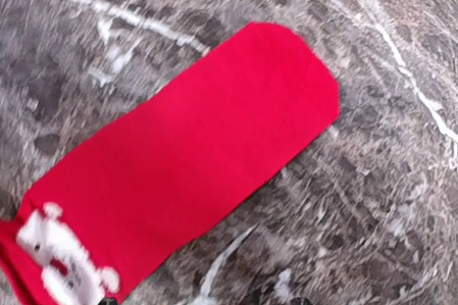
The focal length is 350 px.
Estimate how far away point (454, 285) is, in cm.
18.3
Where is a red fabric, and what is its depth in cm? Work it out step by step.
Location: (160, 175)
Endpoints: (119, 118), (209, 228)
Size in pixels = sqrt((209 - 119)^2 + (228 - 118)^2) = 142 px
Actual size: about 7.7 cm
Distance from the camera = focal length * actual size / size in pixels = 350 * 7.7 / 142 = 19.0 cm
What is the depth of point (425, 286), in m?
0.182
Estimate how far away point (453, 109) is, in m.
0.202
